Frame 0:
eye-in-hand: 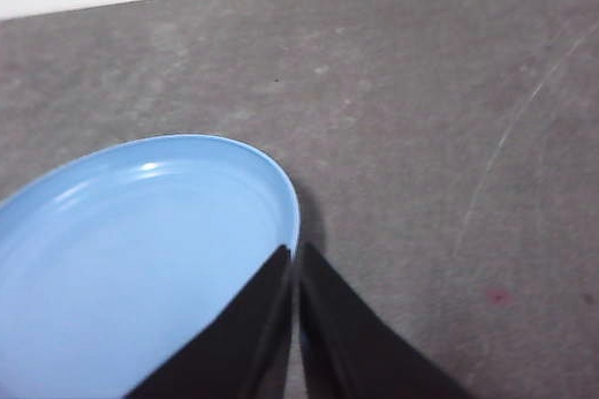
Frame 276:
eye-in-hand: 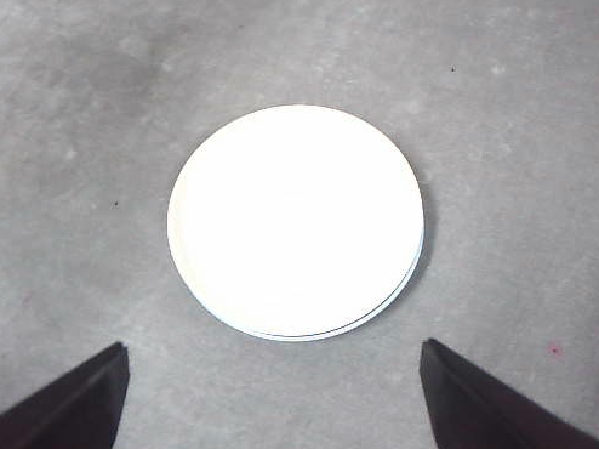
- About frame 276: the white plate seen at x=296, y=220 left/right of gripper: Right
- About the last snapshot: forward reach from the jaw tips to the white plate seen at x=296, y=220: 327 mm
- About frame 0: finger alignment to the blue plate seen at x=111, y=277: 101 mm left, 104 mm down
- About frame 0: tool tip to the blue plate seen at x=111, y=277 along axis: 136 mm
